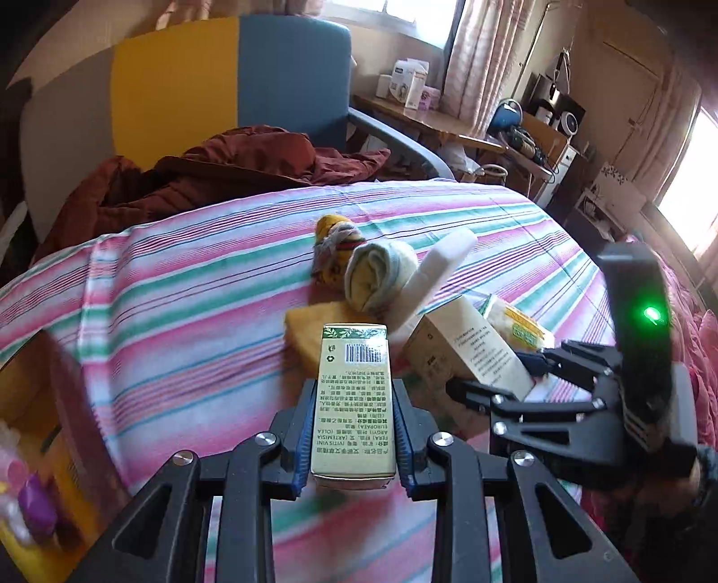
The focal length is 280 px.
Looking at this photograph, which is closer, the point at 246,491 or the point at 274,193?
the point at 246,491

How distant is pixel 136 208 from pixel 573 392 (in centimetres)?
63.2

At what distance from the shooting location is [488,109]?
105.5 cm

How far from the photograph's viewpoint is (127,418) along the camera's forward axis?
144 mm

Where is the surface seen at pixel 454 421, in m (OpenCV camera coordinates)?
(0.080, 0.086, 0.198)

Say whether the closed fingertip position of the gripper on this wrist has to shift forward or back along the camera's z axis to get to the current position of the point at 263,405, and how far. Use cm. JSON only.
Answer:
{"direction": "forward", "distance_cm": 4.8}

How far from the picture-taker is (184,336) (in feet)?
0.640

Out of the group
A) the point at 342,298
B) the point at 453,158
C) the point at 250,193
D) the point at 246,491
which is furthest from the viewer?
the point at 453,158

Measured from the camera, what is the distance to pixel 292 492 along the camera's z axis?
0.064 m

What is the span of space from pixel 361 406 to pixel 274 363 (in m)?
0.117

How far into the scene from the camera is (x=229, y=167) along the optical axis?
352 millimetres

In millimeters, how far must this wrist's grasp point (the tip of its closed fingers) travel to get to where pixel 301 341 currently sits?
64

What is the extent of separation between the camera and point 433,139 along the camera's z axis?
0.755 meters

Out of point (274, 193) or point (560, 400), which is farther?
point (274, 193)

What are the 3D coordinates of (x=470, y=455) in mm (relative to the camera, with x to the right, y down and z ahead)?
(34, 41, 67)

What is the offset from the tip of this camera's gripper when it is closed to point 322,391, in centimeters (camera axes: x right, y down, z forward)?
(-1.2, -0.5, -2.7)

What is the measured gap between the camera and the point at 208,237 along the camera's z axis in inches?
10.53

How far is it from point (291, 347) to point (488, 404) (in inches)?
5.84

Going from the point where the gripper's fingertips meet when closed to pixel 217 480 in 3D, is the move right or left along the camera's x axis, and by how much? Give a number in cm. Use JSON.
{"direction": "left", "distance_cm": 3.8}

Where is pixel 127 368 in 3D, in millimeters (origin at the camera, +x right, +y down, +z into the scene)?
(-183, 45, 166)

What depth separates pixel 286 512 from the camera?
0.449 feet

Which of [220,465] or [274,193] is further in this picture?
[274,193]

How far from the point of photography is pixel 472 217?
1.361 ft

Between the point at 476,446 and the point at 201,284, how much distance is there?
278 mm

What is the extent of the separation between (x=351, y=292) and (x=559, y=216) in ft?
8.975

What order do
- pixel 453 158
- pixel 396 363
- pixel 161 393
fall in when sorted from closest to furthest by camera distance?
pixel 161 393
pixel 396 363
pixel 453 158

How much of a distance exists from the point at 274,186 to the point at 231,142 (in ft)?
0.426
